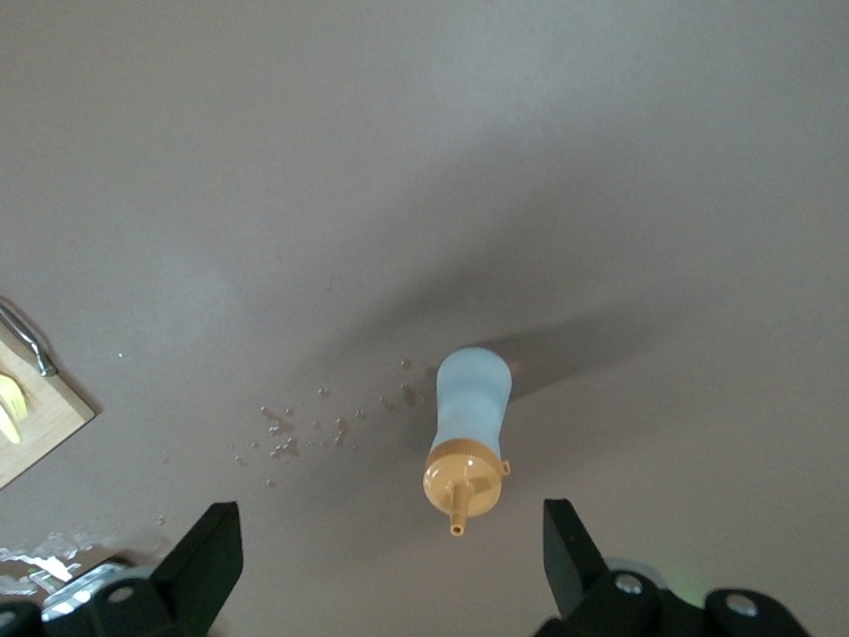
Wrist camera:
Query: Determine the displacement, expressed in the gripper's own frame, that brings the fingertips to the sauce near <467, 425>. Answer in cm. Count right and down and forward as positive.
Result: [+4.2, +4.0, +20.6]
